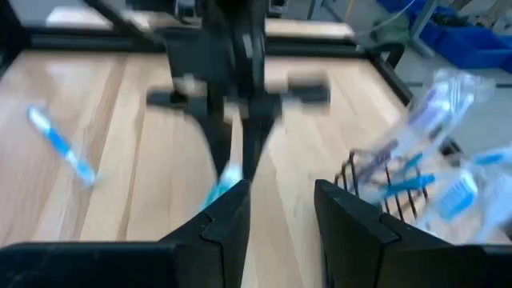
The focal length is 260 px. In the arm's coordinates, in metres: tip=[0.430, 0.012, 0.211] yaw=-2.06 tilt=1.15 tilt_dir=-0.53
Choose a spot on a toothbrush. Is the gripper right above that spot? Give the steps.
Toothbrush: pixel (38, 118)
Spot straight below the gripper: below the image
Offset right in the image: about -0.314 m
Offset up in the image: about 0.225 m
Image right, in the arm's axes = (cos(yaw), sin(yaw)) = (cos(-2.06), sin(-2.06)) = (-0.470, -0.883)
Image up, in the arm's axes = (-sin(yaw), cos(yaw)) = (0.883, -0.470)
Move = offset right * image right + offset up * image up = -0.314 * (-0.470, -0.883) + 0.225 * (0.883, -0.470) = (0.346, 0.172) m
Goal = tip + move = (0.430, 0.012) + (0.346, 0.172) = (0.776, 0.184) m
Length of the move = sqrt(0.346^2 + 0.172^2) = 0.386 m
Lined up (within 0.02 m)? 0.386 >= 0.02, so no
